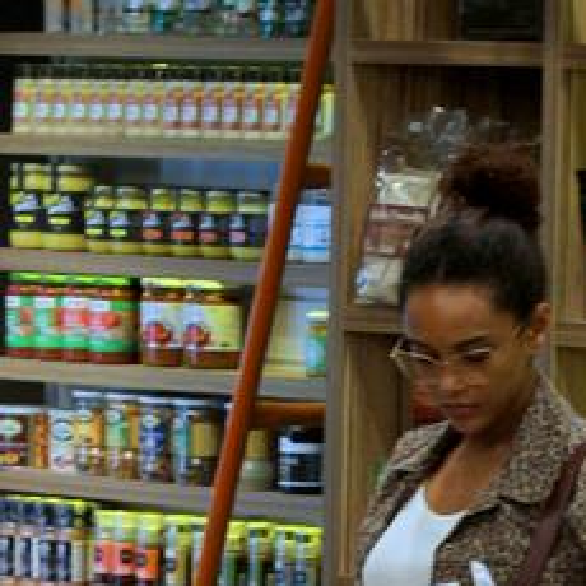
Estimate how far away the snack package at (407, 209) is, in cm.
841.3
